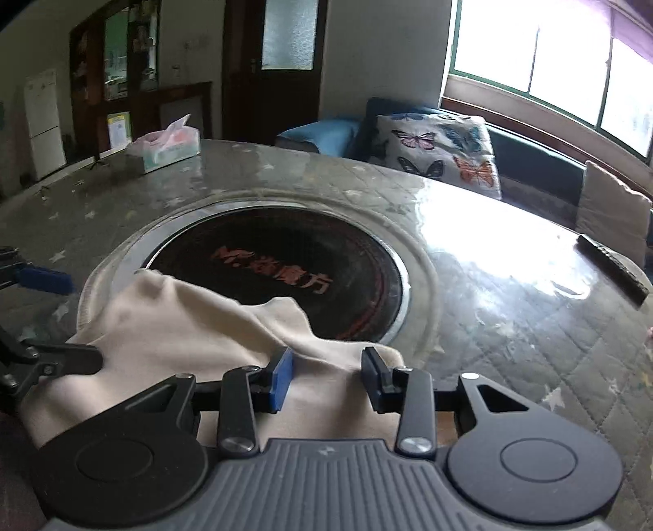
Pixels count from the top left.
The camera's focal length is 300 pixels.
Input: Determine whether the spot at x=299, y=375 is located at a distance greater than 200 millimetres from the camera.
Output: No
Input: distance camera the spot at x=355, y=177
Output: 435 millimetres
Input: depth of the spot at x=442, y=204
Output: 394 millimetres
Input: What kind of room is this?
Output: A living room
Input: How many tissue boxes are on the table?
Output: One
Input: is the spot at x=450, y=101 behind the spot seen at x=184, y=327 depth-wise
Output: Yes
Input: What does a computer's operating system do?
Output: It manages the computer's hardware and lets other programs run.
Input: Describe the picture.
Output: A robot's gripper is over a beige cloth on a shiny round table with a dark circular center, with a tissue box, a black remote and a blue sofa with cushions beyond it.
